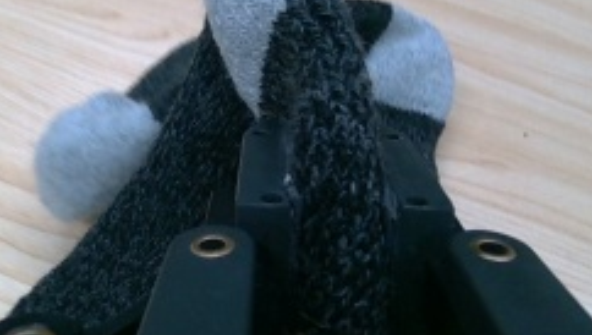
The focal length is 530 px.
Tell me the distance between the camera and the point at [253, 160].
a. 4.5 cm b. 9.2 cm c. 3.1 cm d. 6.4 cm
b
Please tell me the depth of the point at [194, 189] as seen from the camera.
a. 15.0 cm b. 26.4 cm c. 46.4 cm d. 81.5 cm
a
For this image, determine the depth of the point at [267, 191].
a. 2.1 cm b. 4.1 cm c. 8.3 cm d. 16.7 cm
c
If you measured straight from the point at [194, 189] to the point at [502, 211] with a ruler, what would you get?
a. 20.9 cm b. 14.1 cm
b
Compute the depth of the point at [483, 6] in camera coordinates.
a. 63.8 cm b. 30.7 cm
b
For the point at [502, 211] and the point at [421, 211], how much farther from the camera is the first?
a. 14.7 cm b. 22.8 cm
a
